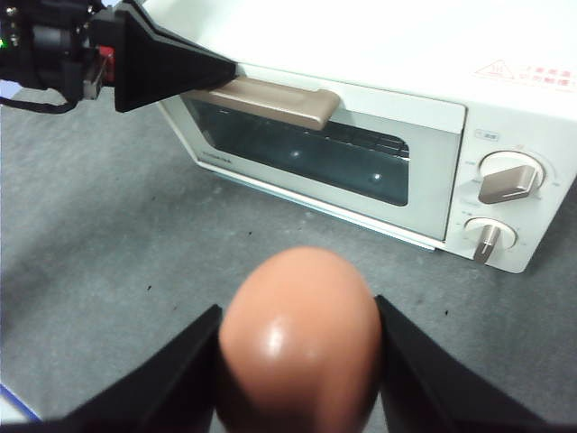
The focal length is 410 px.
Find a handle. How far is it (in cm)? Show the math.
Pixel: (279, 102)
Opposite edges: (260, 116), (266, 82)
Span in pixels = √((266 - 260)² + (116 - 82)²) = 35 px
Real span ≈ 2.4 cm
Depth = focal length · real span / span in pixels = 410 · 2.4 / 35 = 28.1 cm
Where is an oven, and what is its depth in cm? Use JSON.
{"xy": [434, 116], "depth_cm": 24.4}
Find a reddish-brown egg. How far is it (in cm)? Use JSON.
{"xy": [298, 334], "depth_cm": 8.6}
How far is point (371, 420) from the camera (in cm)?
33.0
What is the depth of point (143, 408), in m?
0.070
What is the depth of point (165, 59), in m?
0.267
